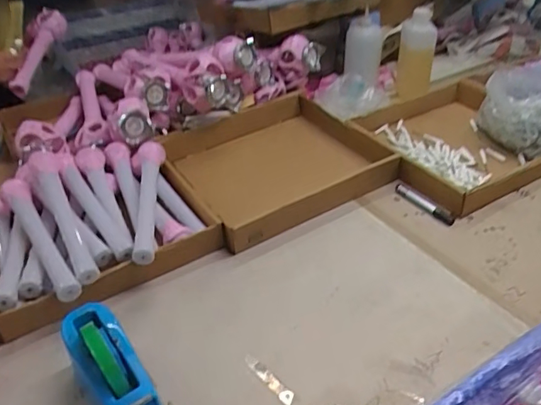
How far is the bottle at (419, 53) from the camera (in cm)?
126.4
